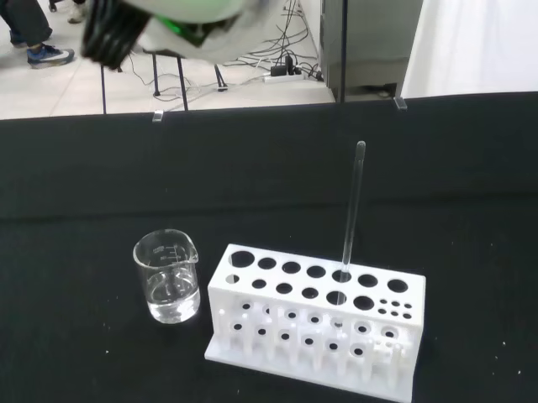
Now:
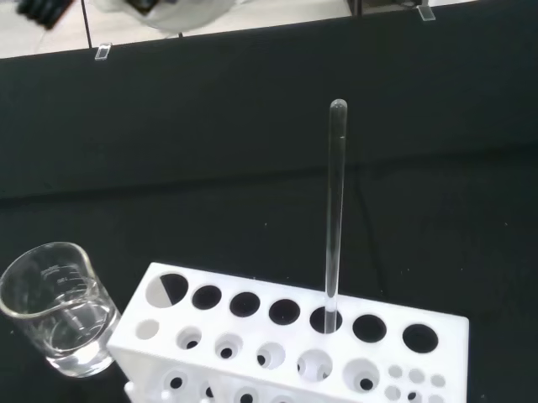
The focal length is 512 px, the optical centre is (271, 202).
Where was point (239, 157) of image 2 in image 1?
[268, 193]
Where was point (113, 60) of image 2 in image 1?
[166, 122]
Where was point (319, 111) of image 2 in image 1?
[322, 164]
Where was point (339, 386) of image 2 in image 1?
[351, 307]
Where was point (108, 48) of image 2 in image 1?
[161, 113]
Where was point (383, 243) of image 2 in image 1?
[372, 250]
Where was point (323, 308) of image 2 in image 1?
[339, 270]
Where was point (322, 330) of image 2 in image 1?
[339, 281]
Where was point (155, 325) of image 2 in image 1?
[236, 277]
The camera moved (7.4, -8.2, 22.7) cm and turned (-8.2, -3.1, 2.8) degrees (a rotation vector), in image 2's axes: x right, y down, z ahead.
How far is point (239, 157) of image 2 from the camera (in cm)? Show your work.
Same point in image 1: (268, 193)
Lens distortion: small
With the camera's turn undone = (268, 193) rotated by (8.2, 3.1, -2.8) degrees = (294, 118)
Parallax in x = 294 - 239 = 55 px
Pixels from centre = 294 - 271 = 23 px
Depth = (focal length · move right - pixels from centre · move ahead) / parallax = (512 · 7.4 - 23 · 22.7) / 55 = (3788.8 - 522.1) / 55 = 3266.7 / 55 = 59.4 cm
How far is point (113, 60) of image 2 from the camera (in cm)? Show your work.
Same point in image 1: (166, 122)
Lens distortion: small
With the camera's turn undone = (166, 122) rotated by (8.2, 3.1, -2.8) degrees = (186, 51)
Parallax in x = 186 - 113 = 73 px
Pixels from centre = 186 - 271 = -85 px
Depth = (focal length · move right - pixels from centre · move ahead) / parallax = (512 · 7.4 - (-85) · 22.7) / 73 = (3788.8 - (-1929.5)) / 73 = 5718.3 / 73 = 78.3 cm
